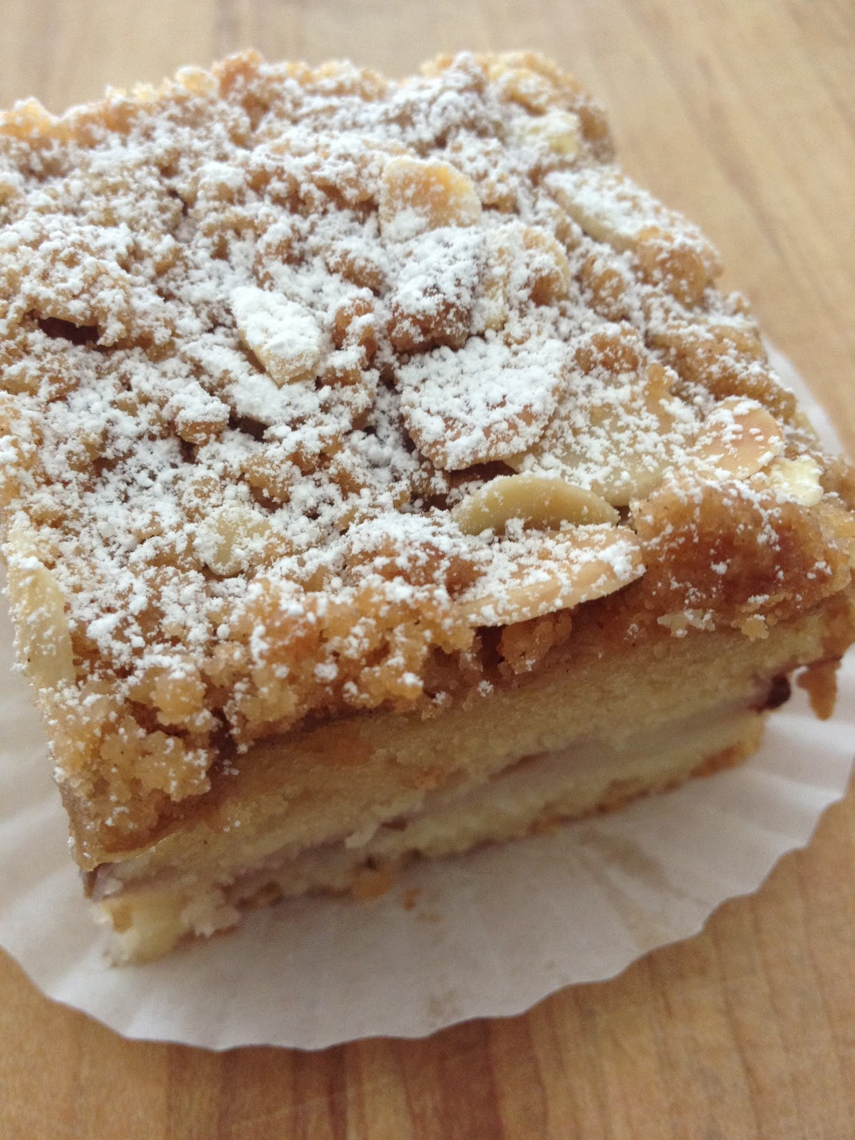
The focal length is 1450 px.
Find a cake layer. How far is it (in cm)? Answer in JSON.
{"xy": [455, 779], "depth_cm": 13.6}
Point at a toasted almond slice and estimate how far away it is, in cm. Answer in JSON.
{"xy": [552, 575], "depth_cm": 11.6}
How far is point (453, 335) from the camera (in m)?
0.126
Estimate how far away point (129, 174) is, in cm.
13.3
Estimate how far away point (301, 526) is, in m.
0.118
